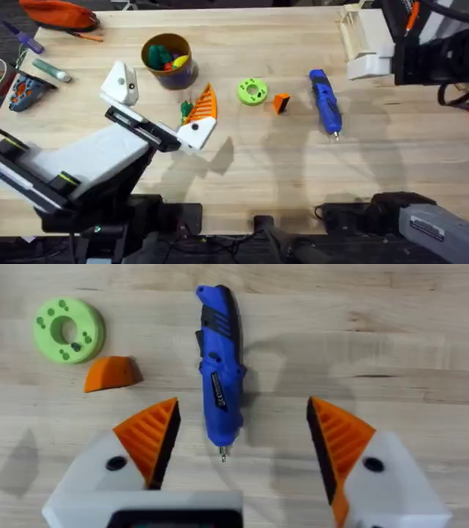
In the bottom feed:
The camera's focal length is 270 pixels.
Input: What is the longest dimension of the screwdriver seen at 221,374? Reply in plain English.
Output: Maybe 7.9 inches.
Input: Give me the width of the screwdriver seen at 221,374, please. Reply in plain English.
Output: Best guess: 2.4 inches.
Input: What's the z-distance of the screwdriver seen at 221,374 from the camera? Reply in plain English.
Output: The camera is 12.9 inches from the screwdriver seen at 221,374.
